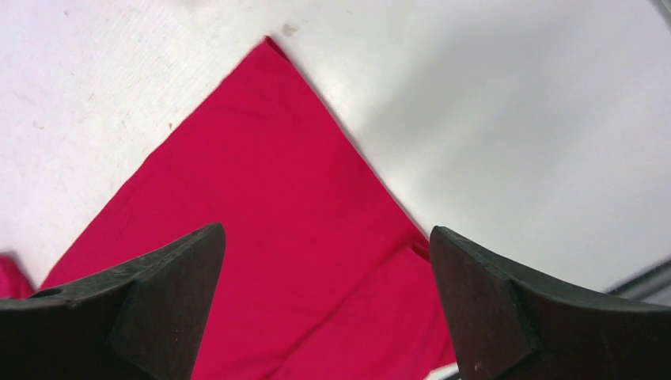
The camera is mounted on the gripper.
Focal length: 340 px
The camera's distance to the spot at pixel (x=105, y=285) comes out to 79 millimeters.
From the viewpoint of this photo, the spot at pixel (x=353, y=316) is 310 millimeters away.
Measured from the camera, the spot at pixel (x=473, y=89) is 242 millimeters away.
